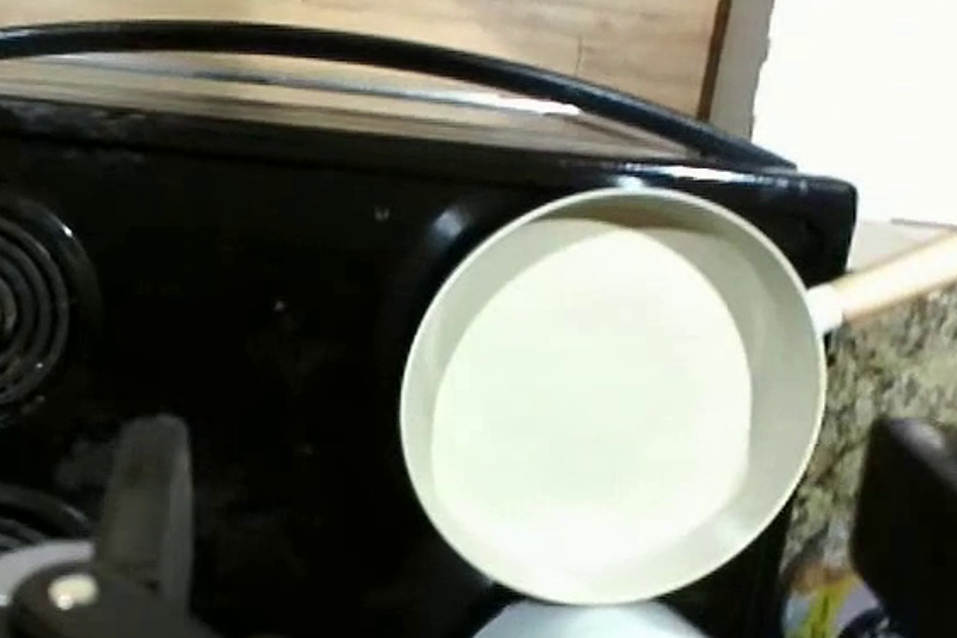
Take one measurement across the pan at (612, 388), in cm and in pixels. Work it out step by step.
True span ≈ 24.7 cm
Opposite edges: (552, 201), (811, 450)
Apparent span = √((811 - 552)² + (450 - 201)²) = 359 px
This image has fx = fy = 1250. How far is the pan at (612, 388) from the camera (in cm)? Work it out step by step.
Distance from the camera = focal length × true span / apparent span = 1250 × 24.7 / 359 = 86.0 cm
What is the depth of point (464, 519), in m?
0.857
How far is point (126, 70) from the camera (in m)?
0.870
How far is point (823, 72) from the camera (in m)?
1.631
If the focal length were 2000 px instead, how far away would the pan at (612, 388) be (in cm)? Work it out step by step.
Distance from the camera = focal length × true span / apparent span = 2000 × 24.7 / 359 = 137.6 cm
